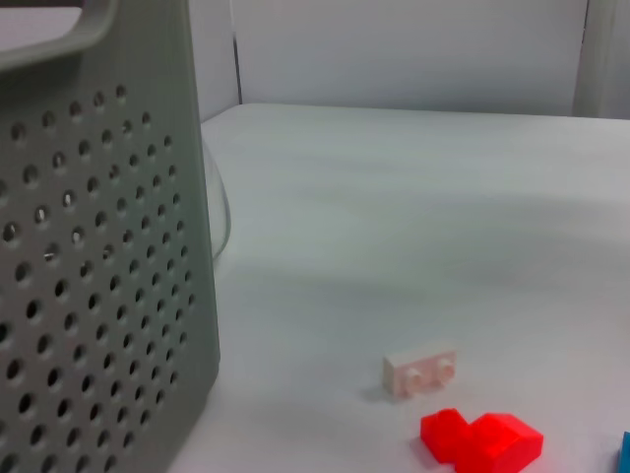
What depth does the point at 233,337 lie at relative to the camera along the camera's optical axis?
30.6cm

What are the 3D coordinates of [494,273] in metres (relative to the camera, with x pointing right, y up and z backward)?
(0.109, -0.019, -0.352)

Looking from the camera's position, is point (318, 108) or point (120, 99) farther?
point (318, 108)

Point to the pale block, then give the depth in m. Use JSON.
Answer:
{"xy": [421, 372], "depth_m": 0.260}

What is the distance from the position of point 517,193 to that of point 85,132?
0.37m

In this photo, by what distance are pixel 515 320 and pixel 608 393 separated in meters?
0.06

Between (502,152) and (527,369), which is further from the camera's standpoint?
(502,152)

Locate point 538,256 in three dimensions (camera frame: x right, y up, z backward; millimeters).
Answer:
(140, -10, -366)

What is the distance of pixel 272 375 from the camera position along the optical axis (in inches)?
10.92

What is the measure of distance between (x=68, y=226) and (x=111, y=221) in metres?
0.02

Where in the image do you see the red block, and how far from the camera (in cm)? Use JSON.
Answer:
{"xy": [481, 439], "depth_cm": 21.3}

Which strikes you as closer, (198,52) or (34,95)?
(34,95)

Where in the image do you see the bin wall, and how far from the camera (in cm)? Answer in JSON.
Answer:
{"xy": [99, 276], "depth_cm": 17.0}

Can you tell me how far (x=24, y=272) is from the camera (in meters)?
0.14

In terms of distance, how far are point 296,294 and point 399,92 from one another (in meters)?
0.43

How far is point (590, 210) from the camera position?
423 mm

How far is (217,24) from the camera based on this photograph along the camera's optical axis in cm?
69.0

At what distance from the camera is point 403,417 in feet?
0.82

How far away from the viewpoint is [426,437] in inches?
9.19

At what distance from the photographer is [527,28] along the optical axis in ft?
2.09
